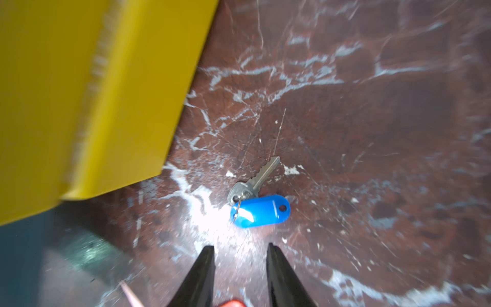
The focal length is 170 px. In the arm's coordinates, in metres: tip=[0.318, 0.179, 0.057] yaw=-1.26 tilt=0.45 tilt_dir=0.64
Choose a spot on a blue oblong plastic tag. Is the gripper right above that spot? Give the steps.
Blue oblong plastic tag: pixel (261, 211)
Where the gripper would land: (248, 221)
Offset right in the picture ~ 0.010 m
Offset up in the picture ~ 0.007 m
Picture right, in the arm's axes = (cos(yaw), sin(yaw)) = (cos(-1.26), sin(-1.26)) = (0.306, -0.952)
Picture up, in the arm's axes = (-sin(yaw), cos(yaw)) = (0.952, 0.306)
Move = offset right * picture right + offset up * picture up = 0.010 * (0.306, -0.952) + 0.007 * (0.952, 0.306) = (0.010, -0.007) m
Target = tip + move = (0.318, 0.179) + (0.010, -0.007) = (0.328, 0.172) m
Length of the move = sqrt(0.010**2 + (-0.007)**2) = 0.012 m
Lined up (within 0.02 m)? 0.012 < 0.02, so yes
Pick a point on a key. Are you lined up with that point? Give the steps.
Key: pixel (244, 191)
Where the gripper would land: (248, 221)
Offset right in the picture ~ -0.004 m
Offset up in the picture ~ 0.020 m
Picture right, in the arm's axes = (cos(yaw), sin(yaw)) = (cos(-1.26), sin(-1.26)) = (0.306, -0.952)
Picture up, in the arm's axes = (-sin(yaw), cos(yaw)) = (0.952, 0.306)
Move = offset right * picture right + offset up * picture up = -0.004 * (0.306, -0.952) + 0.020 * (0.952, 0.306) = (0.018, 0.010) m
Target = tip + move = (0.318, 0.179) + (0.018, 0.010) = (0.336, 0.189) m
Length of the move = sqrt(0.018**2 + 0.010**2) = 0.021 m
Lined up (within 0.02 m)? 0.021 >= 0.02, so no
